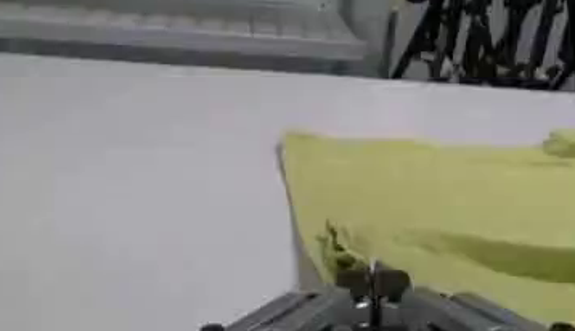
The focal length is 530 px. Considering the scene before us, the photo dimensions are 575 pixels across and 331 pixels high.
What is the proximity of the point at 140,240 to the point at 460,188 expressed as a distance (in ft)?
0.78

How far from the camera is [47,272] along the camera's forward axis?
0.989 ft

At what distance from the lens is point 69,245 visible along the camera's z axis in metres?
0.33

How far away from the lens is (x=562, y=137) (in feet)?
1.66

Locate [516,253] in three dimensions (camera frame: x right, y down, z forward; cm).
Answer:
(14.4, 5.5, 32.3)

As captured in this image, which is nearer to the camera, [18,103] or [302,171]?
[302,171]

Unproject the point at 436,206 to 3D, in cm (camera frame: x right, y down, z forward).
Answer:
(10.9, 3.0, 38.0)

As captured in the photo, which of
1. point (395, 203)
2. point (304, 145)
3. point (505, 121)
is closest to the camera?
point (395, 203)

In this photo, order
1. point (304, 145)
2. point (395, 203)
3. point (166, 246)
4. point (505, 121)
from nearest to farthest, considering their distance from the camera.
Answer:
point (166, 246) < point (395, 203) < point (304, 145) < point (505, 121)

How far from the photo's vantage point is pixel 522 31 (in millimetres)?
1307

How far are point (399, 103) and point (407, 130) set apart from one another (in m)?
0.09

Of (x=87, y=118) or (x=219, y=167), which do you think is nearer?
(x=219, y=167)

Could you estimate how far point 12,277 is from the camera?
11.64 inches

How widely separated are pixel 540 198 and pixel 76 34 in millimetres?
946

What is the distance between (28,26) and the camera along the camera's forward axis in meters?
1.06

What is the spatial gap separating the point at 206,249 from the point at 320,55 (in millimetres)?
841

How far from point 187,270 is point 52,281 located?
0.227 ft

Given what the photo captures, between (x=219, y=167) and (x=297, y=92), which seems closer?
(x=219, y=167)

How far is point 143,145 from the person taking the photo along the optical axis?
0.45 m

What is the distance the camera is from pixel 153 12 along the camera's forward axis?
120.0cm

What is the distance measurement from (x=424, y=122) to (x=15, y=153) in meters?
0.38

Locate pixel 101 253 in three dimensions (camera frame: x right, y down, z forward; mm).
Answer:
(-106, 50, 320)

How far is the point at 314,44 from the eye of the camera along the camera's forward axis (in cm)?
110.2
